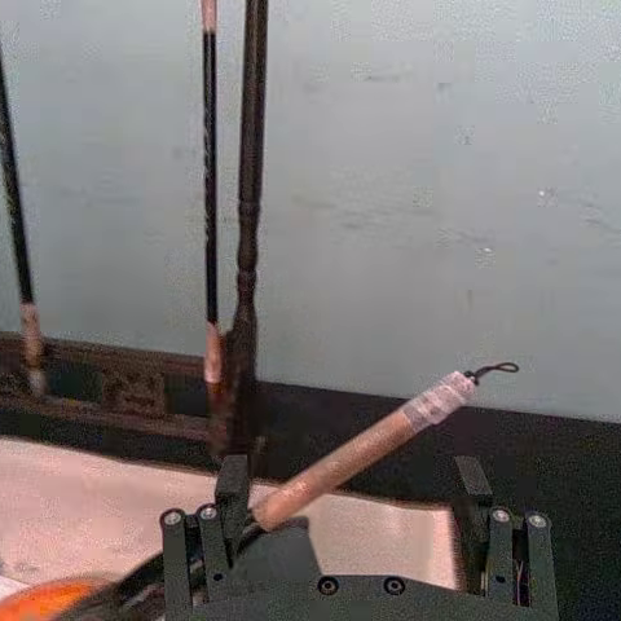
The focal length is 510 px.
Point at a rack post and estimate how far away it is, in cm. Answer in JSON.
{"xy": [250, 233], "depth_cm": 29.1}
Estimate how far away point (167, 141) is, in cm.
45.7
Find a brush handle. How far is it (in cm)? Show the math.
Pixel: (356, 457)
Edges: (373, 425), (391, 452)
Apparent size = √((391 - 373)² + (452 - 425)²) = 32 px
Physical size ≈ 1.4 cm
Distance = focal length · physical size / apparent size = 510 · 1.4 / 32 = 22.3 cm
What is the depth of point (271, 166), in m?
0.451
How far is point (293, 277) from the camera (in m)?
0.484
